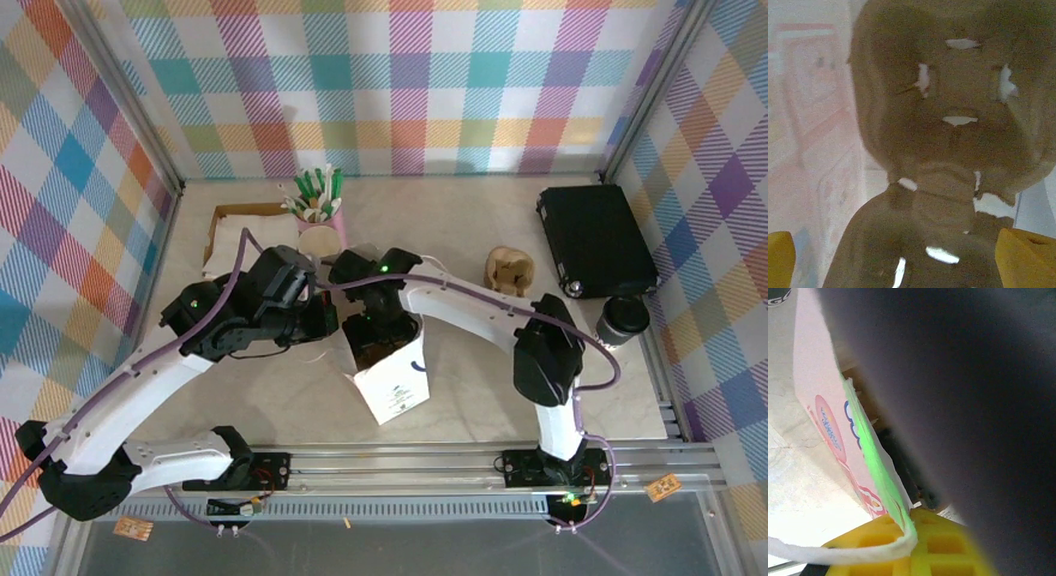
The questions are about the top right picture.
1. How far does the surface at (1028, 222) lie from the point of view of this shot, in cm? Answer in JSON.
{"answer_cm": 21.2}
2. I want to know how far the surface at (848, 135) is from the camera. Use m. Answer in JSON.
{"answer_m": 0.198}
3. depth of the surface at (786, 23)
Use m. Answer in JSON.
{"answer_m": 0.170}
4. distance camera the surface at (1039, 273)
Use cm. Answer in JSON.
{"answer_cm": 7.0}
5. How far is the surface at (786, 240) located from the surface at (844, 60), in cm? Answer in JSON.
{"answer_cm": 12.7}
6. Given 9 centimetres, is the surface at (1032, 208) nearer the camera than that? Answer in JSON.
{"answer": false}
